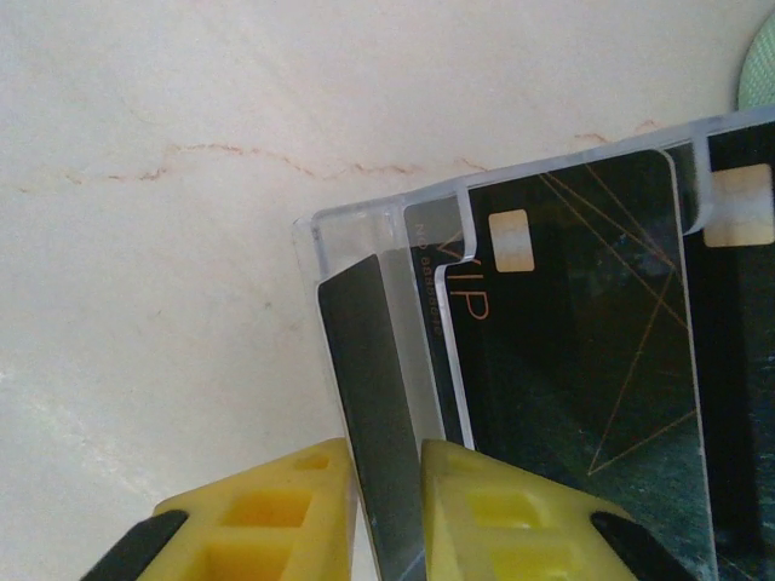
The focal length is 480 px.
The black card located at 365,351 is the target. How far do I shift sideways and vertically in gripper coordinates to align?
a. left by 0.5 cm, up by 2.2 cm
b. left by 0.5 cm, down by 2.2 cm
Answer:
a
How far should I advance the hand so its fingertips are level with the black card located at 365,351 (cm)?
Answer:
0.5 cm
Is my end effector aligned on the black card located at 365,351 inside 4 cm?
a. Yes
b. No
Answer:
a
